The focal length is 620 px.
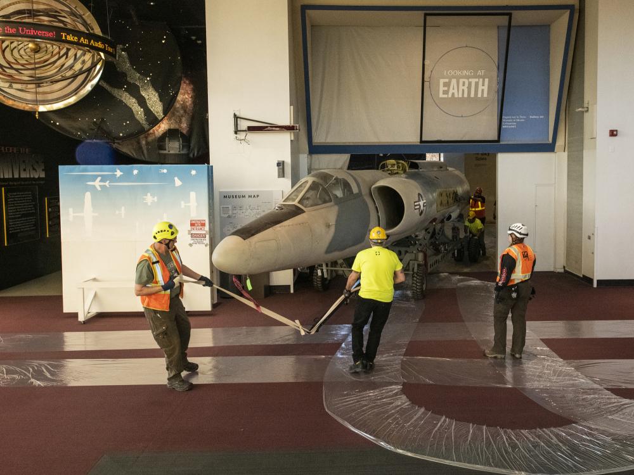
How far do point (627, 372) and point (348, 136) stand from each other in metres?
7.85

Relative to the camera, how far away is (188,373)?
6730 millimetres

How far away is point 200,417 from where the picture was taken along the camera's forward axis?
18.0 feet

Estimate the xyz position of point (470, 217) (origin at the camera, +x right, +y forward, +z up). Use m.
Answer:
(3.50, 14.14, 0.46)

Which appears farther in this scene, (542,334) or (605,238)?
(605,238)

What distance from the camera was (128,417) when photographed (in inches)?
217

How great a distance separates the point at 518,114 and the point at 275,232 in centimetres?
717

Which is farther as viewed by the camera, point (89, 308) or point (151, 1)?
point (151, 1)

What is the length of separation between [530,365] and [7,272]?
33.8 ft

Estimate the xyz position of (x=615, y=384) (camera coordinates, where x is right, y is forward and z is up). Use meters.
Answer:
(2.93, 6.09, -1.45)

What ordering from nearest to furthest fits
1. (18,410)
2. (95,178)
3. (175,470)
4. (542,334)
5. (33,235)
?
1. (175,470)
2. (18,410)
3. (542,334)
4. (95,178)
5. (33,235)

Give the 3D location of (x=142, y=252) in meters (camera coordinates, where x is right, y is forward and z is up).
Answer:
(-2.69, 9.55, -0.23)

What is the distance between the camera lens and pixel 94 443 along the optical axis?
196 inches

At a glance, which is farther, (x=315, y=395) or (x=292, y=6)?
(x=292, y=6)

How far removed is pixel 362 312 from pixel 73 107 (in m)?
8.45

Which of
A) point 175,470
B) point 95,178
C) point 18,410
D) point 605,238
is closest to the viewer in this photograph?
point 175,470

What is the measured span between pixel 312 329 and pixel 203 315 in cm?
281

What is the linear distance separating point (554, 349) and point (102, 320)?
253 inches

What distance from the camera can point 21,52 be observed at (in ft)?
35.5

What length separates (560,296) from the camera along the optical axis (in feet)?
34.3

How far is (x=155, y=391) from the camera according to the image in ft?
20.3

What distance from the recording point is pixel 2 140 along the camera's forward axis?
39.3 ft

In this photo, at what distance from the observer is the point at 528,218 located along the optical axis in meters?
12.8
